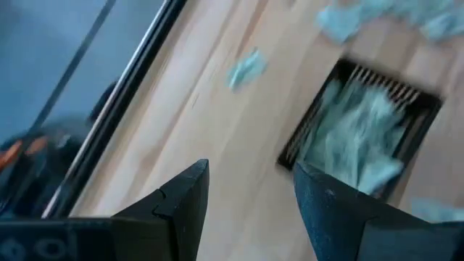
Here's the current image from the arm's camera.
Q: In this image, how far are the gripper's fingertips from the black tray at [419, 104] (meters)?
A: 0.248 meters
